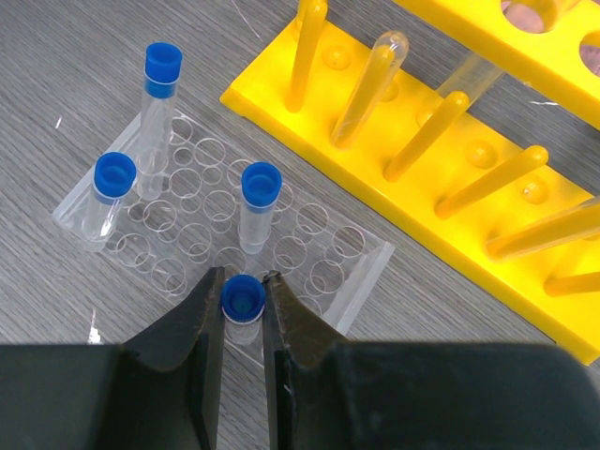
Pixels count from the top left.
Input: Based on the image, should the gripper go right or left to steer clear of the yellow tube rack at column 578, row 318?
Output: Left
Input: Which horizontal direction does the yellow tube rack at column 578, row 318 take toward the small blue-capped tube at column 242, row 290 in this image, right or left?
Output: Left
Input: to bring the yellow tube rack at column 578, row 318 to the small blue-capped tube at column 242, row 290, closer to camera or farther from camera?
Output: Closer
